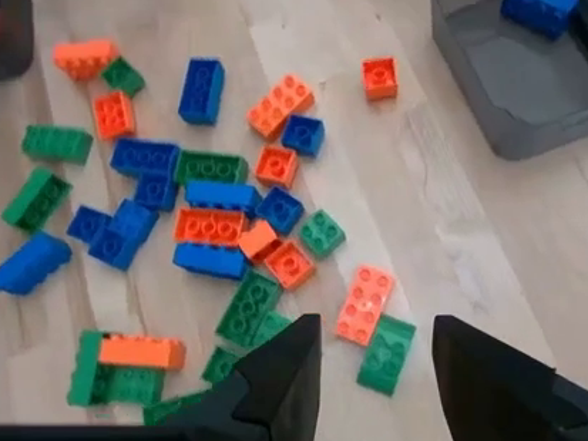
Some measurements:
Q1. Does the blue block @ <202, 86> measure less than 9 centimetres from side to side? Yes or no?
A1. Yes

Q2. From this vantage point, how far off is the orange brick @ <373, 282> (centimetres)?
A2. Around 39.5 centimetres

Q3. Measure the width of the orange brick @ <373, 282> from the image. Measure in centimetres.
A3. Around 2.9 centimetres

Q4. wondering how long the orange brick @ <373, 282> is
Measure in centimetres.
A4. Around 6.4 centimetres

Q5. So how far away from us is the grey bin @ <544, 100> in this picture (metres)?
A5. Around 0.438 metres

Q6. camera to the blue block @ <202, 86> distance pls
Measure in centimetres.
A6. Around 46.1 centimetres

